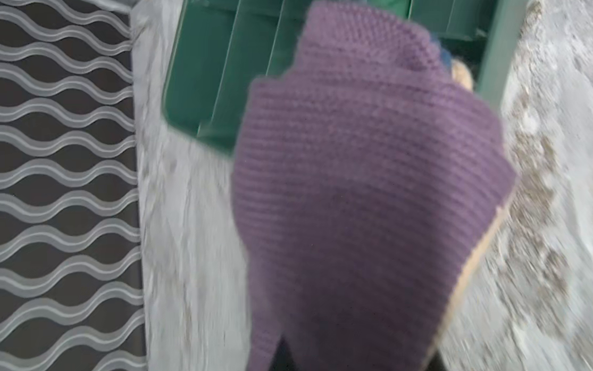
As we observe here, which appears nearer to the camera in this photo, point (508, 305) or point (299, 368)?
point (299, 368)

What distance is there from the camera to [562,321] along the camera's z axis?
0.21 metres

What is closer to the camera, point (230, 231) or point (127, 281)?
point (230, 231)

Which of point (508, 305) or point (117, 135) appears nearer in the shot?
point (508, 305)

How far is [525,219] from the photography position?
22.6cm

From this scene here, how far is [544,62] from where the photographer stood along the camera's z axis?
0.687ft

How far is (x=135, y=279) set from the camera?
58.9 centimetres

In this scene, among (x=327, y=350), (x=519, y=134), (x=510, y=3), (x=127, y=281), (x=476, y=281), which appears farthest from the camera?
(x=127, y=281)

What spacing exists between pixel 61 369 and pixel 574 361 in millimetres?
546

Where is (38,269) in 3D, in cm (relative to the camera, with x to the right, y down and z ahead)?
(-30.2, 8.6, 52.4)

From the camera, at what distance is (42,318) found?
52.0 cm

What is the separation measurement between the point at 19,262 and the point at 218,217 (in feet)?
0.79

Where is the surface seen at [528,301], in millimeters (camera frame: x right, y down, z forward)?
(154, 71, 228)

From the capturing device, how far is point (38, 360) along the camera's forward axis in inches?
20.24

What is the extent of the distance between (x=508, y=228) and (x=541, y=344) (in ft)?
0.23

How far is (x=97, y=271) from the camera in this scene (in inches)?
22.09

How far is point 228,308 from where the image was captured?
0.45 metres

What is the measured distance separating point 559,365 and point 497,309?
0.04m

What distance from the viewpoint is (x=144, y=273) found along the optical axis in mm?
577

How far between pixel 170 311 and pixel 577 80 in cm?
51.0

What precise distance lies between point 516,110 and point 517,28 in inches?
2.09

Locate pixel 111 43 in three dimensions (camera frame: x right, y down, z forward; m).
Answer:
(-0.291, -0.219, 0.617)

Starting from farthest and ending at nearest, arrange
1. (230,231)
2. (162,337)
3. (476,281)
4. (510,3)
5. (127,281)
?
1. (127,281)
2. (162,337)
3. (230,231)
4. (476,281)
5. (510,3)
